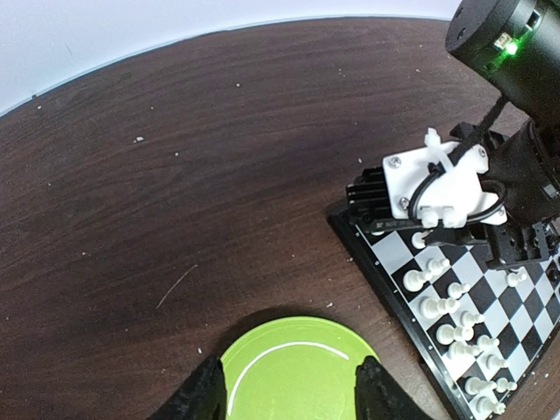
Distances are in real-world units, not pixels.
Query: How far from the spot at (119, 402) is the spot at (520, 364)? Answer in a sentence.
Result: The real-world distance between the spot at (520, 364) and the spot at (119, 402) is approximately 40.7 centimeters.
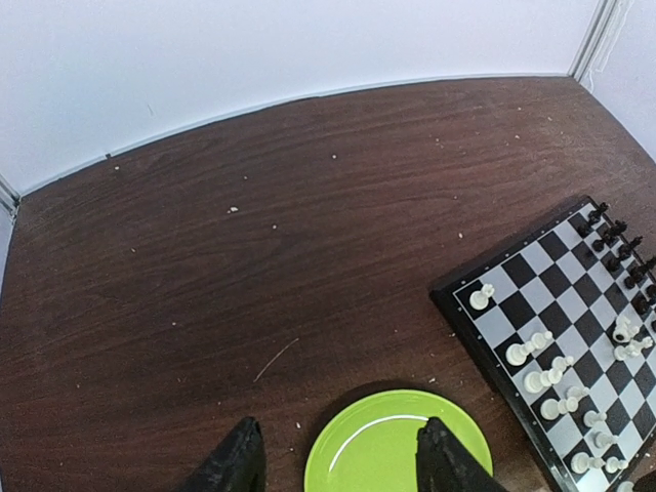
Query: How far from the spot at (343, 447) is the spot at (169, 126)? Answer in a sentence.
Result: The real-world distance between the spot at (169, 126) and the spot at (343, 447) is approximately 47.7 centimeters.
